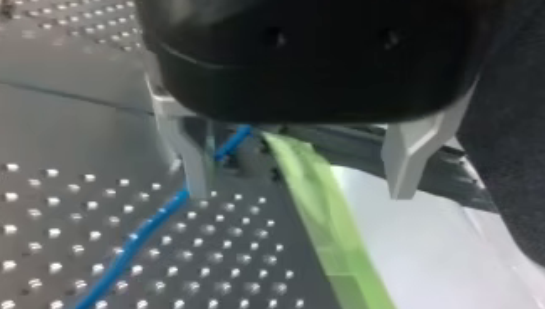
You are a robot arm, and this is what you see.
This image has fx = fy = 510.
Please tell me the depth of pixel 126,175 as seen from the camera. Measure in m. 0.303m.
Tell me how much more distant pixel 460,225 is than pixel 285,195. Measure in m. 0.118m.
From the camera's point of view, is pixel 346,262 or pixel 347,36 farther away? Pixel 346,262.
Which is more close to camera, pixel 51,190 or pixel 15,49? Pixel 51,190.
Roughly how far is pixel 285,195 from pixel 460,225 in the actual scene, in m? 0.211m.
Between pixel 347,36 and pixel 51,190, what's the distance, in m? 0.230m.
